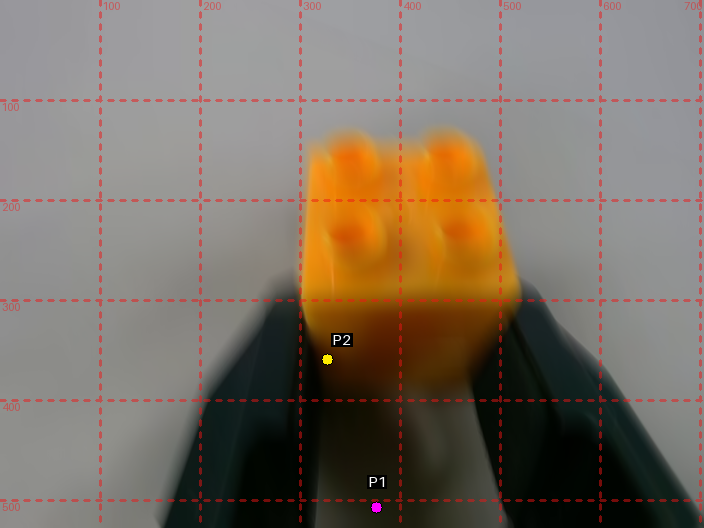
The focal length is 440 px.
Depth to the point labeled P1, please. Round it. 8 centimeters
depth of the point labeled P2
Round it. 8 centimeters
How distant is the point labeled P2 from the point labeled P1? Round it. 3 centimeters
